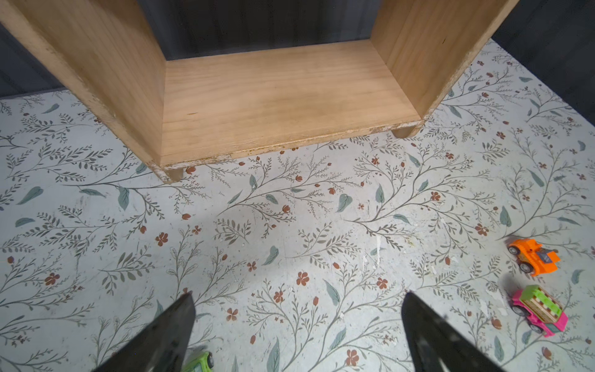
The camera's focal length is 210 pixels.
**How far is pixel (x=200, y=113) from pixel (x=332, y=334), in inches? Leave out the unit.**
12.7

**Tell me the distance between the camera and pixel (x=200, y=113). (in inches) Leave out the unit.**
11.8

**So how far away from us is pixel (x=149, y=80) in this picture, in inches? Leave out the unit.**
10.7

**Of pixel (x=211, y=211) and pixel (x=332, y=334), is the latter farther from the camera?**
no

**Please tell me the depth of pixel (x=524, y=330) as seen from the camera. (in inches) Leave out the unit.**
10.2

**What depth would a depth sensor at the camera report for pixel (x=317, y=181), in inches? Leave out the unit.**
13.3

**How far apart, point to point, are pixel (x=437, y=91) and pixel (x=524, y=330), in inches? Leave out the unit.**
11.9

